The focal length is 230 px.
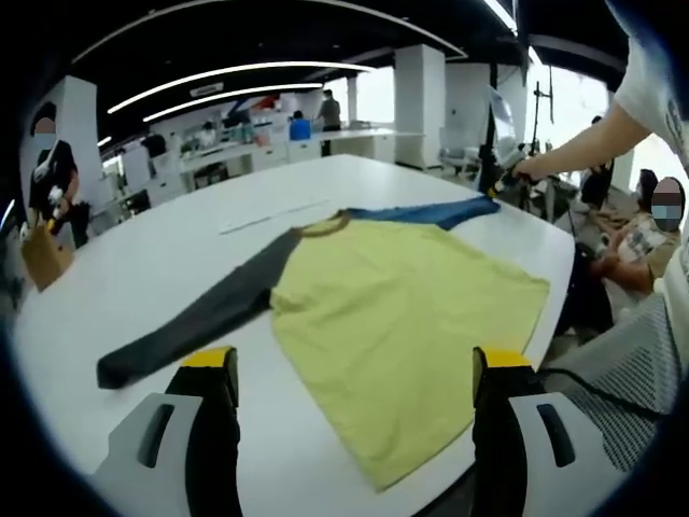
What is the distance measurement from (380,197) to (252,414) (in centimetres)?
56.7

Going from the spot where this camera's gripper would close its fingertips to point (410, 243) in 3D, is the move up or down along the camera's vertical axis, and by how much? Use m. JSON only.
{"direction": "up", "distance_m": 0.068}

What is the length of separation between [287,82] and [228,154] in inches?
192.80

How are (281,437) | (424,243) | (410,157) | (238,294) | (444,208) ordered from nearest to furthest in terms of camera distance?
(281,437), (238,294), (424,243), (444,208), (410,157)

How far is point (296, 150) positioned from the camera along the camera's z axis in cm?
227.1

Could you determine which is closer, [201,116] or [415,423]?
[415,423]

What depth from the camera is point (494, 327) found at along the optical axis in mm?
233

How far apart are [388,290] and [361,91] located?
6251 millimetres

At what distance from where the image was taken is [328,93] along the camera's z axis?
404.2 centimetres

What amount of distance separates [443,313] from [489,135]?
833 millimetres

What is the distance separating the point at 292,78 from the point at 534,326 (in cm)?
722.5

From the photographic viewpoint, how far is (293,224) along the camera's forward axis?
48.6 centimetres

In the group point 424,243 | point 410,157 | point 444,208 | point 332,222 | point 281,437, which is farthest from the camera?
point 410,157

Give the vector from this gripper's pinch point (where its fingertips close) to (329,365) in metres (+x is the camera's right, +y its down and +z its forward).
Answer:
(-0.022, 0.063, 0.087)

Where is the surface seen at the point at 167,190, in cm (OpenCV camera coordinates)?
(-180.7, -61.7, 160.0)

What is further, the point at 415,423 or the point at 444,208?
the point at 444,208

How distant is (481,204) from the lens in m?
0.563

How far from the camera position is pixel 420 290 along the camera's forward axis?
299 millimetres

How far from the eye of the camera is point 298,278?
32.5 cm

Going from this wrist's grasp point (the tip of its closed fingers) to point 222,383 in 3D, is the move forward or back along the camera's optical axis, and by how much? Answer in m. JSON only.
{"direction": "back", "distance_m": 0.054}

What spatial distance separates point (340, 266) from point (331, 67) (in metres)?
6.530

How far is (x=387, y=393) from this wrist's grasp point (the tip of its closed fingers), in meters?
0.104

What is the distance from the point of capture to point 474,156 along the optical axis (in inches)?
80.70

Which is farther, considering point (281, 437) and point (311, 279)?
point (311, 279)

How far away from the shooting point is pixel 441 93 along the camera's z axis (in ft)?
11.291

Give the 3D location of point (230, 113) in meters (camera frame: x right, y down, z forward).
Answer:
(-3.265, -3.718, 4.576)

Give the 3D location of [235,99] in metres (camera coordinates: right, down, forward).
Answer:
(-3.233, -4.197, 4.548)
